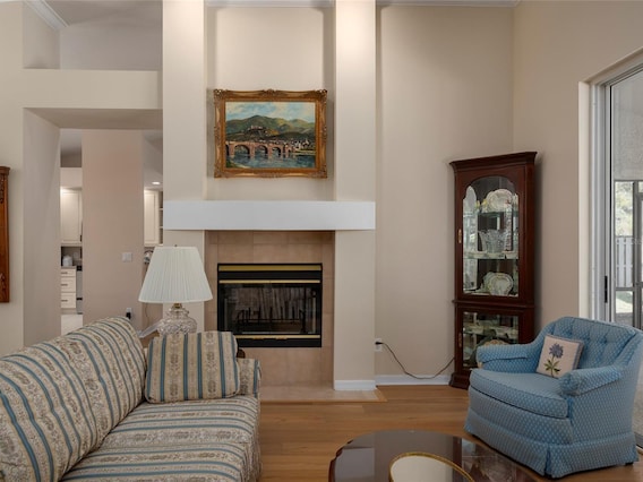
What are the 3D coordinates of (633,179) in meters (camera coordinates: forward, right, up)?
(3.06, 2.01, 0.40)

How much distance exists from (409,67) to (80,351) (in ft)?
11.6

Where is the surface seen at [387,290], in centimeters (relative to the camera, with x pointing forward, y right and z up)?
(424, 60, -45)

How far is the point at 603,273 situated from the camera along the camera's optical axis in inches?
129

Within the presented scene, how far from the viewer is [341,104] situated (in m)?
3.91

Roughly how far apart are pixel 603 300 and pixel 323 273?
2126 millimetres

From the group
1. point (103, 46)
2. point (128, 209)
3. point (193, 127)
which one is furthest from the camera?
point (128, 209)

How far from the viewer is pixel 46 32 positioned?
425 cm

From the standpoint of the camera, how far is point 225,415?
2.14 metres

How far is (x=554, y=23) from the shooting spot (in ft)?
11.9

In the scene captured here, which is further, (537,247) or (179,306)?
(537,247)

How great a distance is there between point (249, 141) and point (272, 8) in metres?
1.20

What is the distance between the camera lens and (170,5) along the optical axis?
378 centimetres

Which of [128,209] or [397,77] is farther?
[128,209]

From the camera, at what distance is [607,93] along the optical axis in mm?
3277

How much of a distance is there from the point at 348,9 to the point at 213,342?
294 centimetres

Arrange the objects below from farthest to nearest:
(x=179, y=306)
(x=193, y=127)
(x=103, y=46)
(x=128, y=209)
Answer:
1. (x=128, y=209)
2. (x=103, y=46)
3. (x=193, y=127)
4. (x=179, y=306)

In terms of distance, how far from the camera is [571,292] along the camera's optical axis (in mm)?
3426

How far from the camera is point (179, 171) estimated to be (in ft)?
12.5

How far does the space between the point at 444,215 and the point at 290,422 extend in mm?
2236

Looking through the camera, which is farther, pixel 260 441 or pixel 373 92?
pixel 373 92

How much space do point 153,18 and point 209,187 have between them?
1.76 m

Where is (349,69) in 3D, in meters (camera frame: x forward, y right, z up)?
(3.90, 0.23, 1.43)
